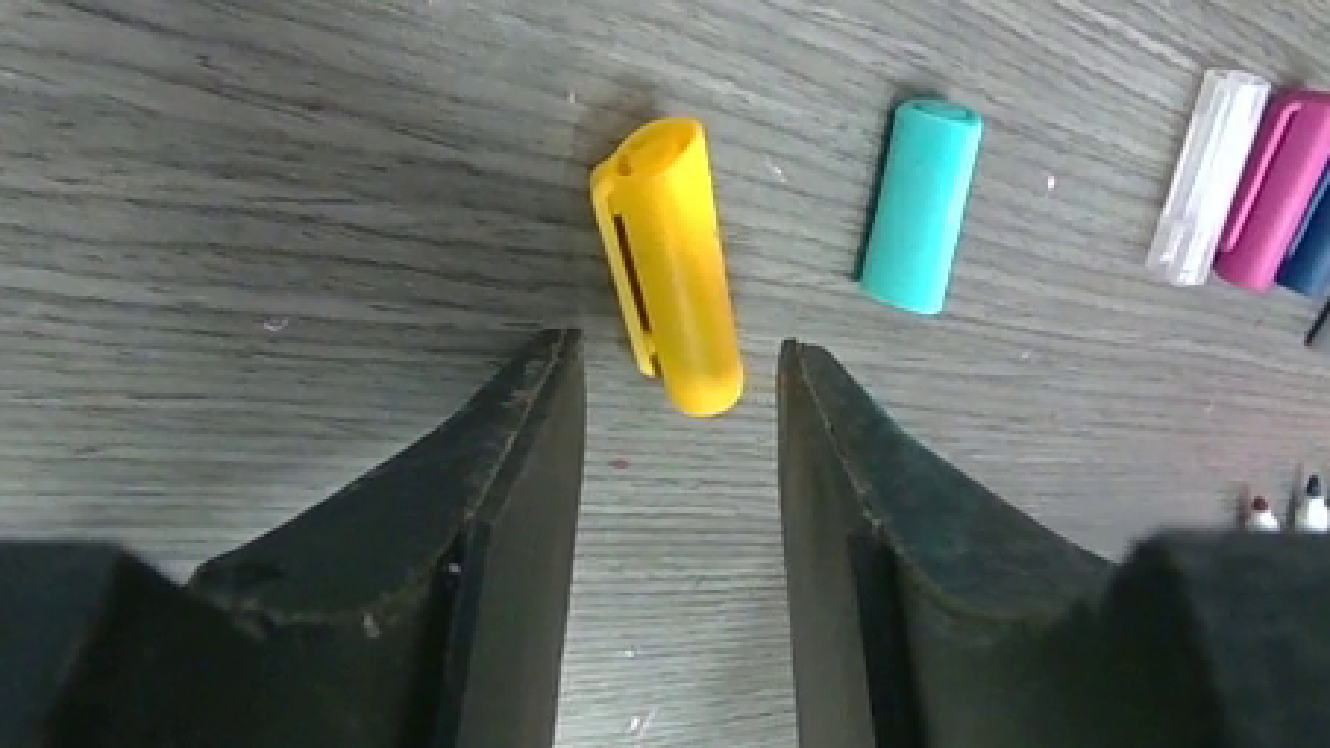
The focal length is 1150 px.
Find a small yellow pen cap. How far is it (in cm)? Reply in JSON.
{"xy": [653, 192], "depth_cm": 13.5}
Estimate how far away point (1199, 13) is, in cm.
20.0
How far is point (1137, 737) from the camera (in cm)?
4.3
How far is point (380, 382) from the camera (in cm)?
13.8
